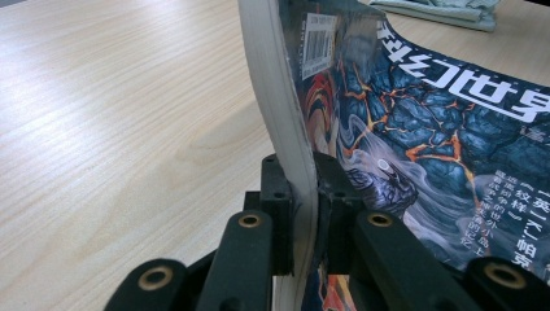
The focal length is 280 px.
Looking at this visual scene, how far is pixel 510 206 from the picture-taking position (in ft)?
0.503

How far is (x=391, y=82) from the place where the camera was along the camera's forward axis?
22.8cm

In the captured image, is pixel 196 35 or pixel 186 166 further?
pixel 196 35

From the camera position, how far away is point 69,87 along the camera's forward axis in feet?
0.761

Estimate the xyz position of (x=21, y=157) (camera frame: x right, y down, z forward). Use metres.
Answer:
(-0.167, 0.001, 0.184)

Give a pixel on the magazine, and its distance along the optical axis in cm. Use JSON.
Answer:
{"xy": [415, 110], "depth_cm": 20.7}

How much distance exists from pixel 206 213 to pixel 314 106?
0.084 meters

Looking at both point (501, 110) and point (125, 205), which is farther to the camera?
point (501, 110)

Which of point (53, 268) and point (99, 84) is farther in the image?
point (99, 84)

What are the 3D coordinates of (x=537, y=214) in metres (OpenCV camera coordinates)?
(0.139, 0.031, 0.148)

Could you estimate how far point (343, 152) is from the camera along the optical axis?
18.1cm

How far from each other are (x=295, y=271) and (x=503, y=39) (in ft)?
1.157

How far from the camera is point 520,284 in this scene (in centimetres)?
5.2

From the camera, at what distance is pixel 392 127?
7.77 inches

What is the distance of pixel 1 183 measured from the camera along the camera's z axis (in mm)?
171

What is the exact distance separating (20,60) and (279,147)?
0.306 meters

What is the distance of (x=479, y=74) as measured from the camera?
0.236 metres

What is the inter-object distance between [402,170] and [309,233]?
11.4 cm
